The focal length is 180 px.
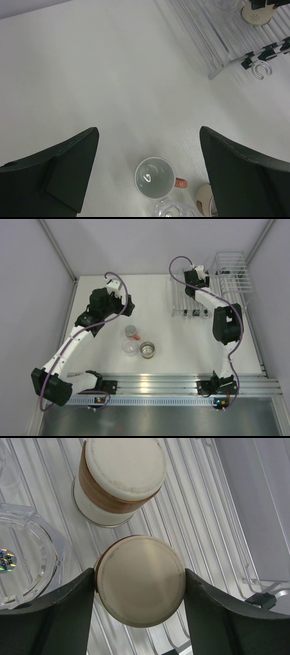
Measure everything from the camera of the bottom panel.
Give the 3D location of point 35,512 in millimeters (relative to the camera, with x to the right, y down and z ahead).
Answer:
(-134, -43, 215)

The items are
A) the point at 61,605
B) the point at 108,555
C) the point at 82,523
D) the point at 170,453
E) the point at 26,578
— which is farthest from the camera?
the point at 170,453

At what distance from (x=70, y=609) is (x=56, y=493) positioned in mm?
183

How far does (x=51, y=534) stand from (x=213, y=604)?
20.8 cm

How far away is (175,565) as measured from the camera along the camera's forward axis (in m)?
0.13

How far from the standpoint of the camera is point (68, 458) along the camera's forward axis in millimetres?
236

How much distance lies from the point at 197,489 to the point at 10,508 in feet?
0.93

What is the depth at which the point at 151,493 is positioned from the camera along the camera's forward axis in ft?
0.46

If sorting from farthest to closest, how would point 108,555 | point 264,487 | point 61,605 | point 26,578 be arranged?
point 264,487
point 26,578
point 108,555
point 61,605

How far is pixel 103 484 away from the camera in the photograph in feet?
0.42

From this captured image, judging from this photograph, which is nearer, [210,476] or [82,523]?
[82,523]

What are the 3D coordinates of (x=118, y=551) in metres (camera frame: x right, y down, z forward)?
(-0.019, 0.003, 0.123)

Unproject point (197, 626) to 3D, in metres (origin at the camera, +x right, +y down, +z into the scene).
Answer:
(0.032, 0.048, 0.107)

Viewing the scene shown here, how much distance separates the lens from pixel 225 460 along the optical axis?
35.6 centimetres

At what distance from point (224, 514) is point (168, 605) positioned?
0.28m

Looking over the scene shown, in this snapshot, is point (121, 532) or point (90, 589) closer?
point (90, 589)

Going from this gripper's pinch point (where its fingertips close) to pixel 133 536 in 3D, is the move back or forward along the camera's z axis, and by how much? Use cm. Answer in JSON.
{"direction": "back", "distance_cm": 2.0}

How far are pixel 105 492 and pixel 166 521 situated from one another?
0.556 ft

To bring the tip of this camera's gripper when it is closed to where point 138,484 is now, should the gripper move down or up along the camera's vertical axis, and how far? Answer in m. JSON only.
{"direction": "up", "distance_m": 0.069}

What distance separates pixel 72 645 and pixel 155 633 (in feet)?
0.63

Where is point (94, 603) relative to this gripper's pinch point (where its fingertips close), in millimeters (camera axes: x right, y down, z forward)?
(-63, 53, 84)

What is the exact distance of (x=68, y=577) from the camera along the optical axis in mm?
224

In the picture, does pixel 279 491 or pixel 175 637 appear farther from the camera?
pixel 279 491

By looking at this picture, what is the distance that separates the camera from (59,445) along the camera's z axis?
0.23 metres

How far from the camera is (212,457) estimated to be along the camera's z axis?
340mm

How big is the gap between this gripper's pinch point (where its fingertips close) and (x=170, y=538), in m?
0.15

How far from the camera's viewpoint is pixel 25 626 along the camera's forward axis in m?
0.06
